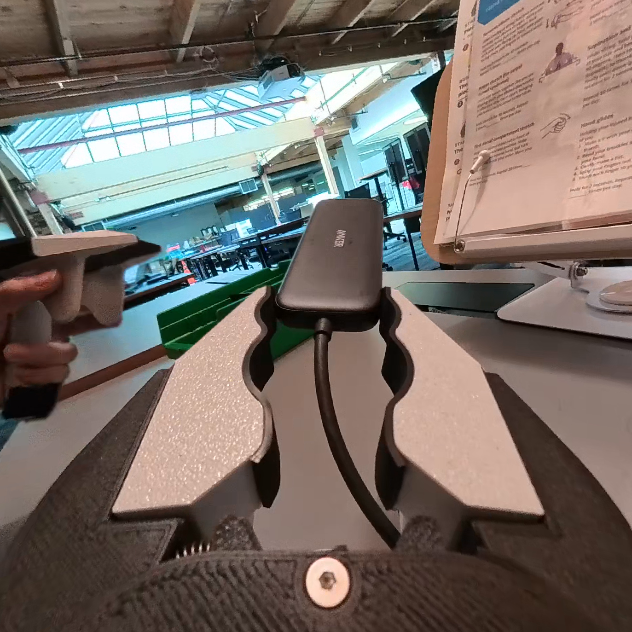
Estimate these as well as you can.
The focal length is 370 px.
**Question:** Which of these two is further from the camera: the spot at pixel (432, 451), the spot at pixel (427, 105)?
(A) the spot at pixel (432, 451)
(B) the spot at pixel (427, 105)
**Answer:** B

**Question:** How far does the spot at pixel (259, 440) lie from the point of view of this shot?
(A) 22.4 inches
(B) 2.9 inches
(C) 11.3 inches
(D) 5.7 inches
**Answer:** B

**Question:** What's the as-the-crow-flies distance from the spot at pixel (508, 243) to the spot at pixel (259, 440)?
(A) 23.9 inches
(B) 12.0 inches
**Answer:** B

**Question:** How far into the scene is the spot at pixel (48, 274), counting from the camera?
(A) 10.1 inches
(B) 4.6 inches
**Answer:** A

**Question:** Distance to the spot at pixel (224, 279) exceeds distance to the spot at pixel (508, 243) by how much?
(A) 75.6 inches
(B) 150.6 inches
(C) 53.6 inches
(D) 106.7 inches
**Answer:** C

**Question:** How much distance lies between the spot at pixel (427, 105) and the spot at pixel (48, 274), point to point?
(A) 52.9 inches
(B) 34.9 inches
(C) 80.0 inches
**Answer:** C

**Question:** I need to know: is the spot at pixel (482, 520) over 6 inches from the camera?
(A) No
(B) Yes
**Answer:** A

